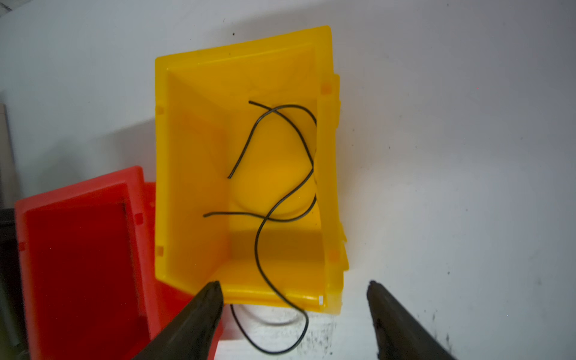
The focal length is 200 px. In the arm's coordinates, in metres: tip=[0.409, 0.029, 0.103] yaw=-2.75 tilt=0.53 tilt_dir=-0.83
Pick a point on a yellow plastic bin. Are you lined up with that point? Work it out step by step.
Yellow plastic bin: at (193, 156)
Spot straight below the gripper: (310, 240)
Gap right in the image ≈ -0.088 m
Gap up in the image ≈ 0.068 m
Image right, in the arm's axes = (cos(yaw), sin(yaw)) = (cos(-2.75), sin(-2.75)) = (-0.924, -0.382)
Image up, in the arm's axes = (-sin(yaw), cos(yaw)) = (0.382, -0.924)
Move = gap right × image right + gap up × image up = -0.088 × (-0.924, -0.382) + 0.068 × (0.382, -0.924) = (0.107, -0.029) m
New position = tip + move = (0.409, 0.029) + (0.107, -0.029) = (0.516, 0.000) m
Distance to move = √(0.107² + (-0.029)²) = 0.111 m
Lined up (within 0.02 m)? 0.111 ≥ 0.02, so no
